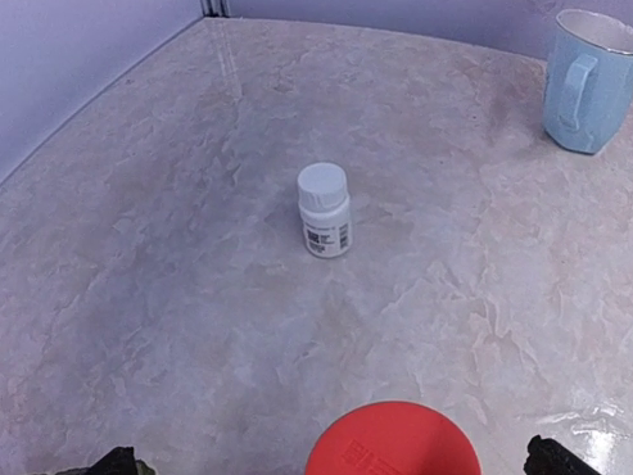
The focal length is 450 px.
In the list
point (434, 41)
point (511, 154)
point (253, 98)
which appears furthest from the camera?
point (434, 41)

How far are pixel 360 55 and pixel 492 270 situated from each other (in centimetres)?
32.0

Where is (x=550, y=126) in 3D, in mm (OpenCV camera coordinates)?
(207, -100, 359)

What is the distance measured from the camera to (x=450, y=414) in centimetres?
22.5

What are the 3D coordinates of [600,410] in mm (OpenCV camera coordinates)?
(162, 98, 211)

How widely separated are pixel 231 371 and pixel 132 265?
12.1 cm

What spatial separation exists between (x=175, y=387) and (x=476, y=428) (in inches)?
6.83

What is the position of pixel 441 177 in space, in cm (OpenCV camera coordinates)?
(9.8, -4.7, 34.7)

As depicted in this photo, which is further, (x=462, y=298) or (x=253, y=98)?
(x=253, y=98)

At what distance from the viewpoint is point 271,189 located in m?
0.355

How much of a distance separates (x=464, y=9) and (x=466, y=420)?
21.19 inches

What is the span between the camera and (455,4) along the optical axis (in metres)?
0.547

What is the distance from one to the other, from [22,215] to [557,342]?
17.98 inches

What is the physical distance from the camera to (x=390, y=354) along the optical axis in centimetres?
25.3

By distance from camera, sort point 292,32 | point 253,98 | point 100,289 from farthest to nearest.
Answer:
point 292,32
point 253,98
point 100,289

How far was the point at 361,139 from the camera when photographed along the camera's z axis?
388 mm

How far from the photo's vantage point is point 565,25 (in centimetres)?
31.0

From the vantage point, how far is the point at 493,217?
314mm

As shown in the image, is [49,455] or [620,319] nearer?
[49,455]

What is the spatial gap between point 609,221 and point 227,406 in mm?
302

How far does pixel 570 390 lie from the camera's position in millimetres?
222

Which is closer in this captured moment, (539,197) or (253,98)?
(539,197)

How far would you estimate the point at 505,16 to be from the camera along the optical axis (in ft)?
1.722
